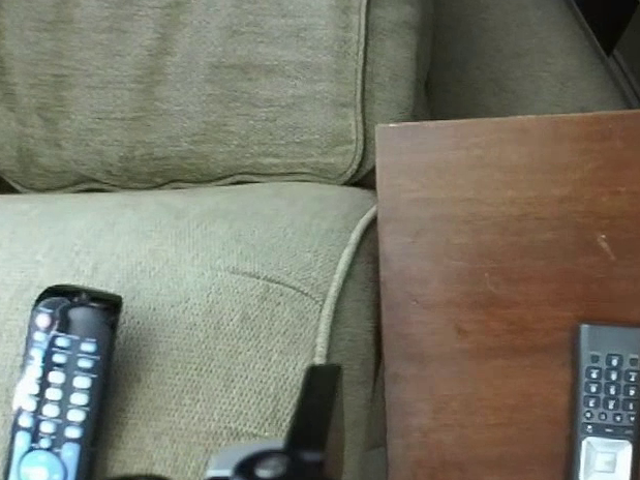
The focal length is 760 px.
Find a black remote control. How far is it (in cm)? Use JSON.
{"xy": [73, 316], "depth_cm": 42.7}
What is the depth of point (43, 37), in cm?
73.8
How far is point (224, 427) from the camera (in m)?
0.454
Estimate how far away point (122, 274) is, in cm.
49.5
